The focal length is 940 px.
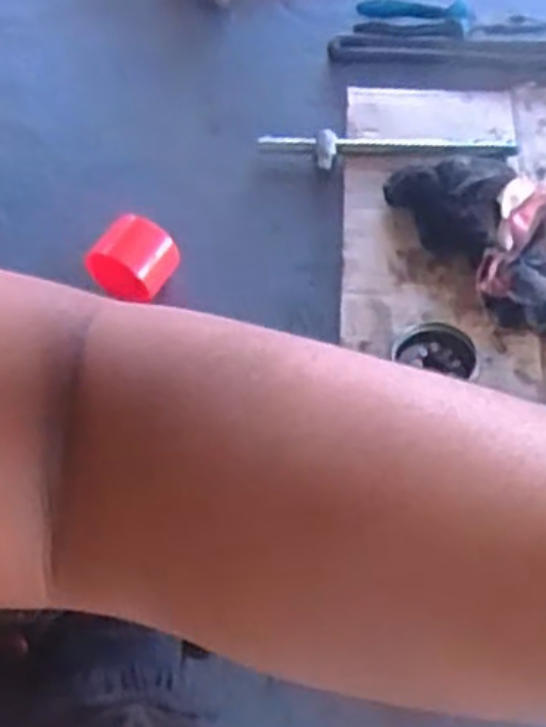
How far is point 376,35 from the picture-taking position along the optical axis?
978mm

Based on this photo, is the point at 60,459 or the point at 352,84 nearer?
the point at 60,459

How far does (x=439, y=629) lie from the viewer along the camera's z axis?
21.2cm

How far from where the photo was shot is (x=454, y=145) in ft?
2.887

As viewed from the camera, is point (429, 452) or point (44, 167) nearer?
point (429, 452)

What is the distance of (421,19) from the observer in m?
0.985

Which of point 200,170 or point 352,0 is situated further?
point 352,0

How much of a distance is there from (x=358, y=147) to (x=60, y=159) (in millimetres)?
291

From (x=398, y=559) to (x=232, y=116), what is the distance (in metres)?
0.770

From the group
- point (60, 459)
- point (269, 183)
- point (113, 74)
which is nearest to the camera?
point (60, 459)

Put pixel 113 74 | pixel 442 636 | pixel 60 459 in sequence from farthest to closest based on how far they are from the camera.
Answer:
pixel 113 74 → pixel 60 459 → pixel 442 636

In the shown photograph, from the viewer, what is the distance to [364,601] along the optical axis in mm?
224

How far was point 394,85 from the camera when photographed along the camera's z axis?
3.127 feet

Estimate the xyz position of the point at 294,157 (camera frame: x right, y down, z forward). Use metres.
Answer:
(0.021, -0.200, 0.901)

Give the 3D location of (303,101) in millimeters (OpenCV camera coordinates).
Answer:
(31, -264, 938)

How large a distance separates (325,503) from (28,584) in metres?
0.105

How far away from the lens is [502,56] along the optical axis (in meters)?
0.946

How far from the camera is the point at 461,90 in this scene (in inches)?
36.86

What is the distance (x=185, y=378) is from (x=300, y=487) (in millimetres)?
48

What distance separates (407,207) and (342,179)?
83 millimetres

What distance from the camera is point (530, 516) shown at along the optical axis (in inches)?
7.95

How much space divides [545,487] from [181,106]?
31.79 inches

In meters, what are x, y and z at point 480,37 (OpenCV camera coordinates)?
(0.218, -0.343, 0.964)
